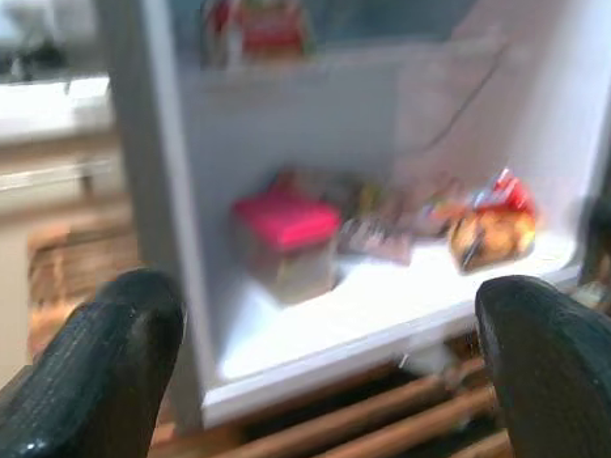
the spot at <535, 117> z distance from camera: 19.5 inches
viewer distance to the spot at <281, 452>: 13.7 inches
depth of the spot at <609, 28>: 16.7 inches
the spot at <522, 220>-to-spot at <87, 174> depth gap: 4.7 inches
